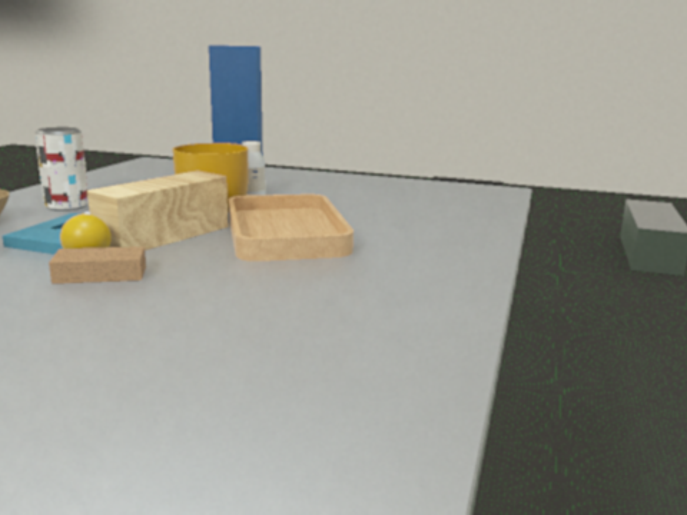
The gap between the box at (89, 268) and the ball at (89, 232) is 6 millimeters.
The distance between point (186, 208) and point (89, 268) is 189 millimeters.
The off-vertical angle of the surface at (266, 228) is 90°.
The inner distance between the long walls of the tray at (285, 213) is 137 millimeters.
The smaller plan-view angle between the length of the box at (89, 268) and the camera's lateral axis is 10°.
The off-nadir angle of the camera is 72°.
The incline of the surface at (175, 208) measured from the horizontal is 90°.
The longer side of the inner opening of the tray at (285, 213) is 222 millimeters.
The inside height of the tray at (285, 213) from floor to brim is 22 millimeters.
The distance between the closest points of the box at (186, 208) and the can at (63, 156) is 188 millimeters.
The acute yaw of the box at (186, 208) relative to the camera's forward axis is 36°.
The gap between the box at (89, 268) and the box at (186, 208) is 41 millimeters.
